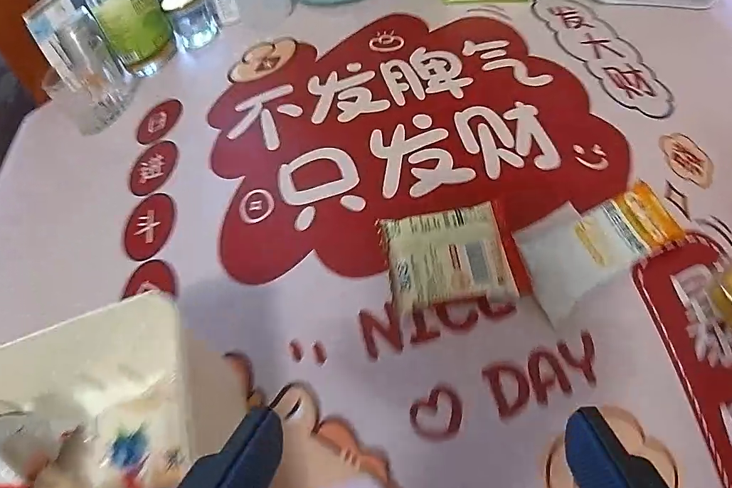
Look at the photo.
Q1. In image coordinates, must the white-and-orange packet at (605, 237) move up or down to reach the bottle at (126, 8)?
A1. up

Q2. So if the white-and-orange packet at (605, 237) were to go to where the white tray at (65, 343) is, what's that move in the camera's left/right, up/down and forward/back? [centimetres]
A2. left 31.4 centimeters, down 6.3 centimeters and back 6.8 centimeters

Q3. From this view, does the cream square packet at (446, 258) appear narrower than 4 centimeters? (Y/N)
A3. N

